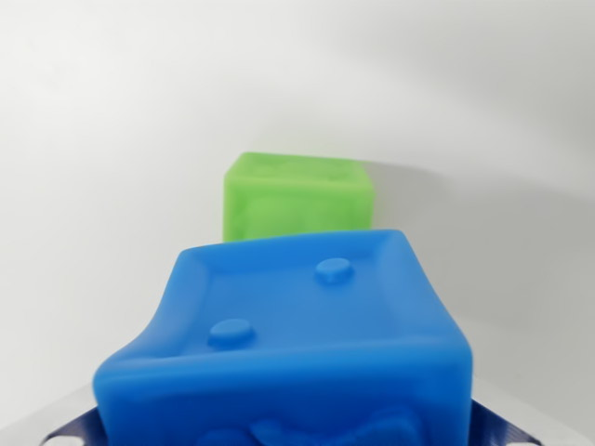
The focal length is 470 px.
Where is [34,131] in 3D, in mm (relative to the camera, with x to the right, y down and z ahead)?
(-118, -41, 208)

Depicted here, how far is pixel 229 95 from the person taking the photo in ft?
0.666

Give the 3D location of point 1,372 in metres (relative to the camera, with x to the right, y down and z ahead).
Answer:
(-0.157, 0.076, 0.245)

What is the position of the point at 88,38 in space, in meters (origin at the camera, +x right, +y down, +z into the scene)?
(-0.089, -0.077, 0.197)

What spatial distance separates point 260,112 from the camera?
20.5 cm

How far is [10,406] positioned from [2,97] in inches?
6.34

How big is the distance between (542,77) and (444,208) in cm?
6.7

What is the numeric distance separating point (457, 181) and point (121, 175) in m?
0.152

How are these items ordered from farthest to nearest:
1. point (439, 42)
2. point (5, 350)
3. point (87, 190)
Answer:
point (5, 350) → point (87, 190) → point (439, 42)

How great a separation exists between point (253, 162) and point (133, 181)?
2.42 inches

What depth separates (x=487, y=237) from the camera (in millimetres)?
221

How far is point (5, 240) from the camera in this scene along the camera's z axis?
0.733 feet

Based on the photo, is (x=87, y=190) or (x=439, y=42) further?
(x=87, y=190)

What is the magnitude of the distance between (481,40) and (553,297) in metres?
0.126

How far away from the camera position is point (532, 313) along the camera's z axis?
0.761ft

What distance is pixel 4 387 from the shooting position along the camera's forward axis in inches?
9.75

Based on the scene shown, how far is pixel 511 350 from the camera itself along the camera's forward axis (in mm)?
238

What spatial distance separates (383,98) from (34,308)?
0.639 feet

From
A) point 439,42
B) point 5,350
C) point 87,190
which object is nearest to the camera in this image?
point 439,42

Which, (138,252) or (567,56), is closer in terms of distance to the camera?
(567,56)

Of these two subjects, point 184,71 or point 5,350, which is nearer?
point 184,71

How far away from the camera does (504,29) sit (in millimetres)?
194

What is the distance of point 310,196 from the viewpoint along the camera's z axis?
6.50 inches
